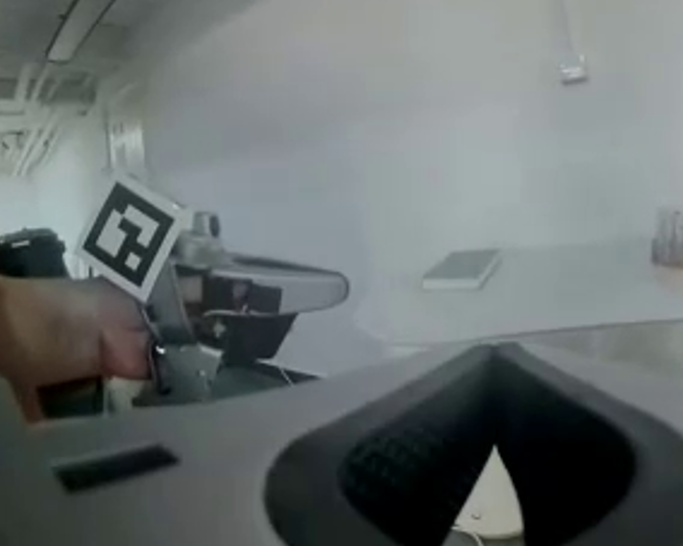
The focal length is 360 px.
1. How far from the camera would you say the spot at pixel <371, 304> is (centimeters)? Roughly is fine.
102
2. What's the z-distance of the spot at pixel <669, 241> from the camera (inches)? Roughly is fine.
25
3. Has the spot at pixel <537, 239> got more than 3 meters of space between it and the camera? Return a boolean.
False
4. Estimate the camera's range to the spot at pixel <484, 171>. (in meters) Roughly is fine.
1.13
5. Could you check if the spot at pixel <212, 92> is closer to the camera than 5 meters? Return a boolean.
True
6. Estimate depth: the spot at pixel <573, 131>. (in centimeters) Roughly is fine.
88
